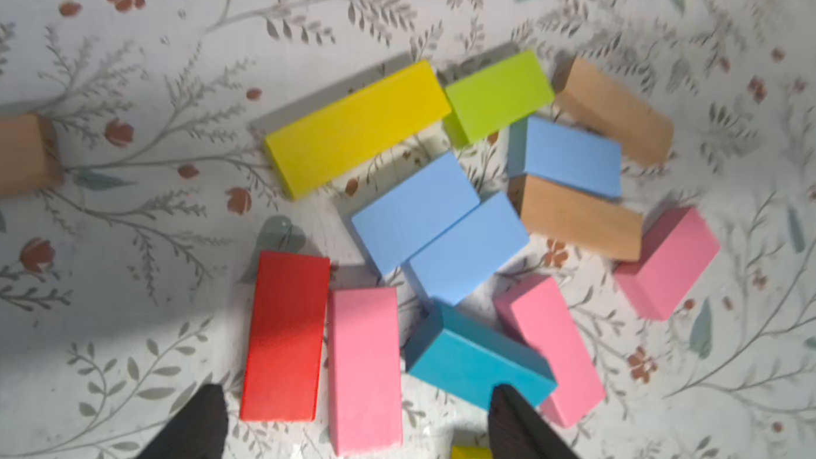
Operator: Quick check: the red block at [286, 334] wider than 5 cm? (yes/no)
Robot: No.
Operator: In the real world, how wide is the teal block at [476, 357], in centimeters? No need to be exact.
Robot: ~3 cm.
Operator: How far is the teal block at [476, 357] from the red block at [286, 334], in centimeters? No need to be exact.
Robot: ~8 cm.
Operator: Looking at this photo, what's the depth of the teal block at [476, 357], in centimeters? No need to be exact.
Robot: ~17 cm.
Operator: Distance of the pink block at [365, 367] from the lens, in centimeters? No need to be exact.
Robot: ~17 cm.
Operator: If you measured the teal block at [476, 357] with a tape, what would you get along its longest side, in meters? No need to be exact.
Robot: ~0.06 m.
